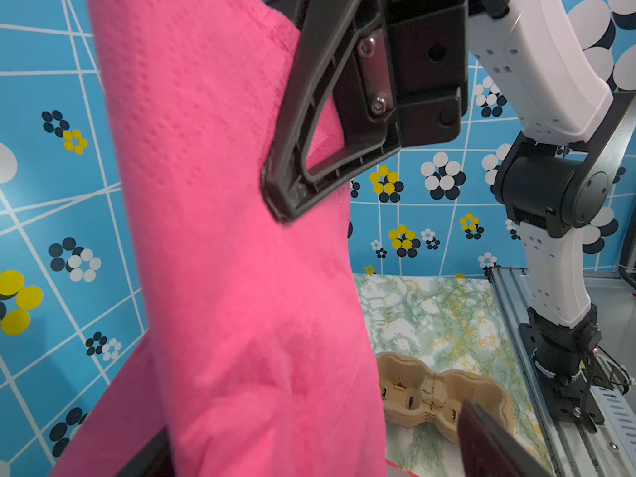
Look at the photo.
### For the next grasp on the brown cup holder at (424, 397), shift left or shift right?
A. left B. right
B. right

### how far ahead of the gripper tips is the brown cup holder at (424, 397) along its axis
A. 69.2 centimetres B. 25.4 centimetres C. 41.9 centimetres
B. 25.4 centimetres

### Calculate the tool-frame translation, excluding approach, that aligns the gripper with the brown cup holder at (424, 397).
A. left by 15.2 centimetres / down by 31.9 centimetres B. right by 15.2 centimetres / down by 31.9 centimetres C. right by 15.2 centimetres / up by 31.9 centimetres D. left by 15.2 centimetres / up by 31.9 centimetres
B. right by 15.2 centimetres / down by 31.9 centimetres

